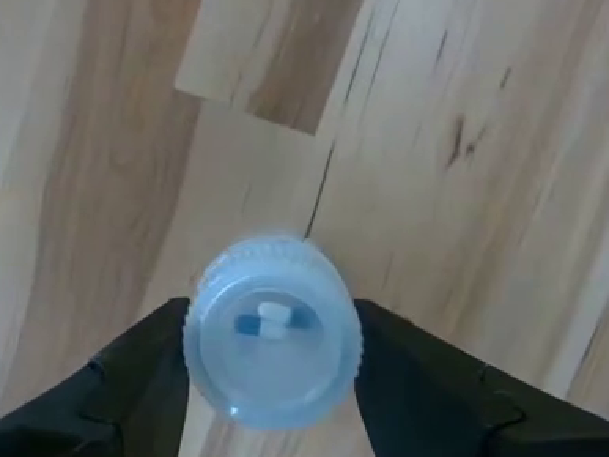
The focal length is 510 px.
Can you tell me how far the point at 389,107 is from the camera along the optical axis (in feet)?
0.480

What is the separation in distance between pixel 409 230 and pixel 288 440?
0.234 ft

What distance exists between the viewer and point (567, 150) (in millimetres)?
146

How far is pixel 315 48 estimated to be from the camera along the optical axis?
0.478 ft

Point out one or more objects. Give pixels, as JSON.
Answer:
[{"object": "small clear bottle", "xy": [274, 326]}]

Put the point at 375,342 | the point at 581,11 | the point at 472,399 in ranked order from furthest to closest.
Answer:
1. the point at 581,11
2. the point at 375,342
3. the point at 472,399

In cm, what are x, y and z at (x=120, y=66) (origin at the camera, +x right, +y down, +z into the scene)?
(-5.5, -4.8, 14.7)

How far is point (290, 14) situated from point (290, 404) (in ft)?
0.351

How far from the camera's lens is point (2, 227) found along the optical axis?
5.92 inches

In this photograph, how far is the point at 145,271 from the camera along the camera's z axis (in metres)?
0.150

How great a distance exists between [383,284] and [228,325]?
0.235ft

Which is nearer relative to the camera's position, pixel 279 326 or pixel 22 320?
pixel 279 326

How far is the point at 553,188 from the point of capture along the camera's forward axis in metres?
0.147

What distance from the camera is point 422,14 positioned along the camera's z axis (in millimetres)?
145

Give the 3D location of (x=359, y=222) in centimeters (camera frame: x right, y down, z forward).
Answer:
(1.5, -0.2, 14.8)

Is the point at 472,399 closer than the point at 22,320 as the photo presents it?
Yes

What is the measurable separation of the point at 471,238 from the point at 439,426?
0.084 m

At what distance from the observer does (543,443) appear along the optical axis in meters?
0.054
